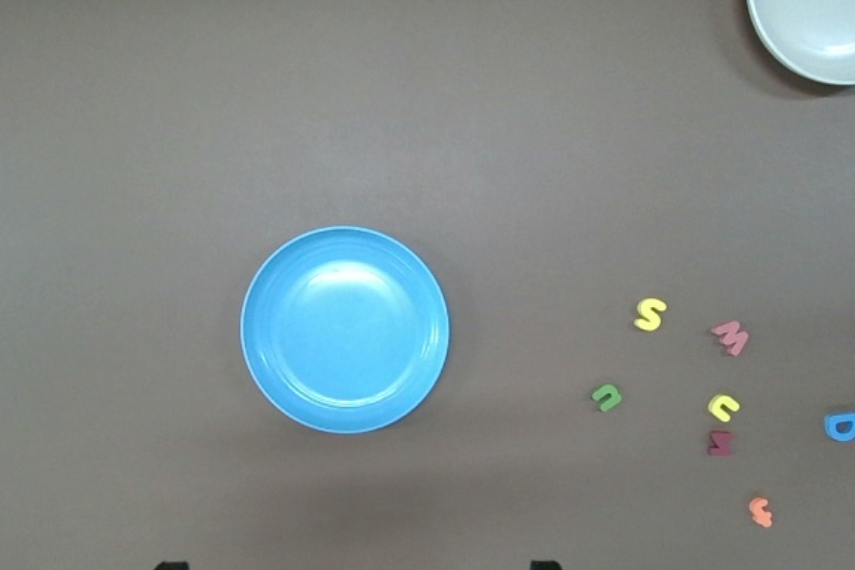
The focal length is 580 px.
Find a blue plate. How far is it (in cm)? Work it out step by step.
Position in the image: (346, 331)
Edge pixels: (271, 255), (419, 403)
Size in the image = sqrt((419 - 271)^2 + (403 - 255)^2) = 209 px
Physical size ≈ 19.8 cm
Depth = focal length * physical size / size in the image = 580 * 19.8 / 209 = 54.9 cm
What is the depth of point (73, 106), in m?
0.541
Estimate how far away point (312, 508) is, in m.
0.594
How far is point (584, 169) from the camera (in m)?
0.552
